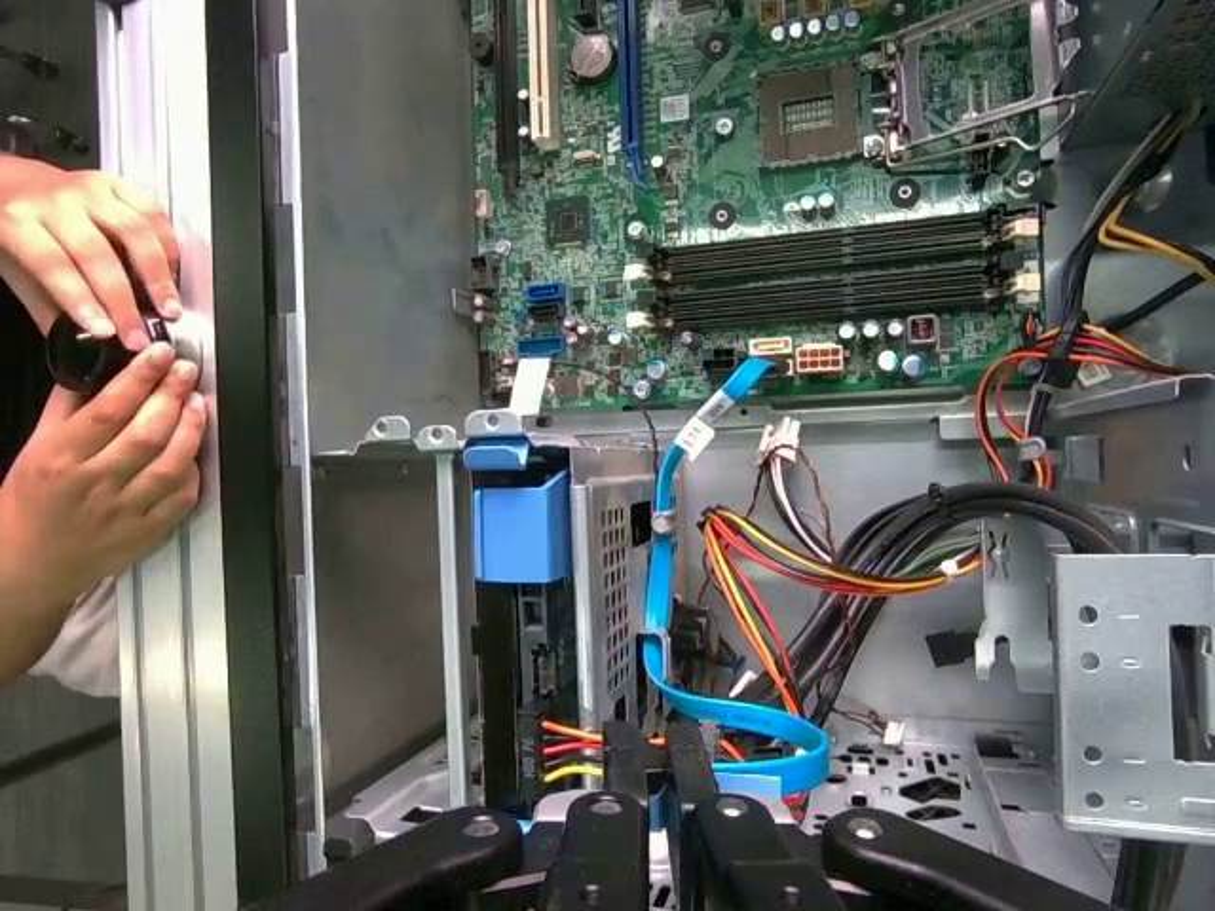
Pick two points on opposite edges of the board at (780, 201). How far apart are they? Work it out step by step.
Physical size ≈ 24.0 cm
Edges: (478, 206), (1034, 198)
Size in pixels = √((1034 - 478)² + (206 - 198)²) = 556 px
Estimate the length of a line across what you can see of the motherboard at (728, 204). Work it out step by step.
Physical size ≈ 24.3 cm
Edges: (475, 204), (1039, 204)
Size in pixels = 1039 - 475 = 564 px
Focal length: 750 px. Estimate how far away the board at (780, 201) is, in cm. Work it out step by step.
Distance = focal length × physical size / size in pixels = 750 × 24.0 / 556 = 32.4 cm
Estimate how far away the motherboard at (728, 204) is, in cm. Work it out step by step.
Distance = focal length × physical size / size in pixels = 750 × 24.3 / 564 = 32.3 cm
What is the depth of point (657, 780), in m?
0.14
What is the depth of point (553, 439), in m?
0.22
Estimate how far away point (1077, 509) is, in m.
0.22
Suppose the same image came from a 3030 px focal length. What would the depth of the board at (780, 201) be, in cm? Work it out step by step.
Distance = focal length × physical size / size in pixels = 3030 × 24.0 / 556 = 130.8 cm
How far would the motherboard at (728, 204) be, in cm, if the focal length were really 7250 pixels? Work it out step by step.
Distance = focal length × physical size / size in pixels = 7250 × 24.3 / 564 = 312.4 cm
